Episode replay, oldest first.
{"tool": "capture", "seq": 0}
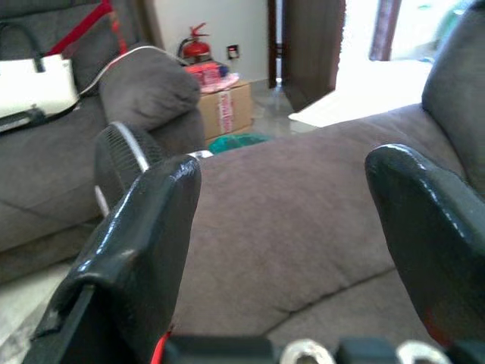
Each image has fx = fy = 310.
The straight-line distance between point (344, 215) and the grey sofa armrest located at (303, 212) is 6.7 centimetres.
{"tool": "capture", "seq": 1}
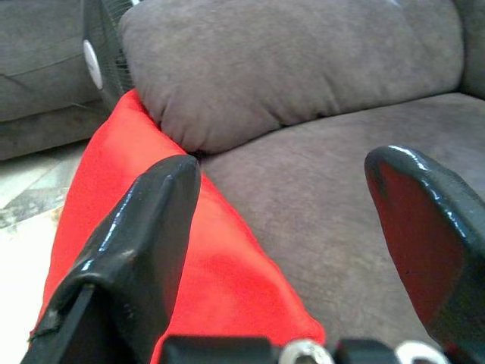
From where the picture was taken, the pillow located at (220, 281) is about 25.0 centimetres away.
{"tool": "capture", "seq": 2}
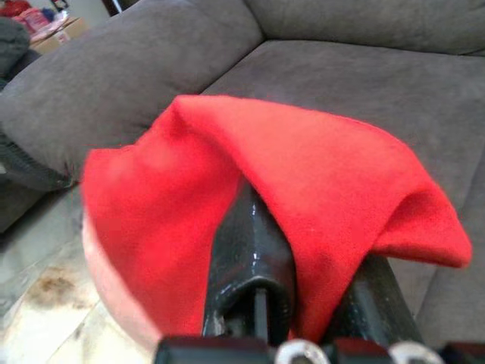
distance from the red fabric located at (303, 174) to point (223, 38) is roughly 69.7 centimetres
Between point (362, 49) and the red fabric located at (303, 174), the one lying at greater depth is point (362, 49).
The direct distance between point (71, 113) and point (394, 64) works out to 56.9 centimetres.
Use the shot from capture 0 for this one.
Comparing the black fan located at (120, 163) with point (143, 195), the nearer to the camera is point (143, 195).
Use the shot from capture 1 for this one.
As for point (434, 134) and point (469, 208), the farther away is point (434, 134).
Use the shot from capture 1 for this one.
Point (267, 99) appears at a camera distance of 40.9 centimetres.
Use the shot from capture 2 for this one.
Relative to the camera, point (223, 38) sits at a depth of 68.1 centimetres.
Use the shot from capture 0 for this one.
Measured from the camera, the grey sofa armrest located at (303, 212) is 43.7 centimetres away.
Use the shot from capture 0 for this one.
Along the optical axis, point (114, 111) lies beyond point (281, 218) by 43.4 centimetres.
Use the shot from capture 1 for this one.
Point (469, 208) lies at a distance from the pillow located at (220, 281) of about 21.2 centimetres.
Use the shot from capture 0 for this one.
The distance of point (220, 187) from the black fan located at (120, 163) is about 26.9 centimetres.
